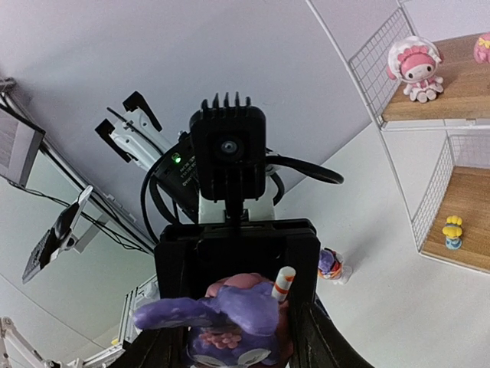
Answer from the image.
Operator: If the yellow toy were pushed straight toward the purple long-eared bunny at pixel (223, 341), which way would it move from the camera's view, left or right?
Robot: left
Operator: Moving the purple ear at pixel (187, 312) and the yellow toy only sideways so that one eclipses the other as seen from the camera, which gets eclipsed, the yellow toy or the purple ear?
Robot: the yellow toy
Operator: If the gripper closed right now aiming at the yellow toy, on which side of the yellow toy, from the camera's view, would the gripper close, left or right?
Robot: left
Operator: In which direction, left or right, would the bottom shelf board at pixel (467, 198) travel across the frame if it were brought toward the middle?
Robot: left
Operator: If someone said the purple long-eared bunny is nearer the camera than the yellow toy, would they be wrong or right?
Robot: right
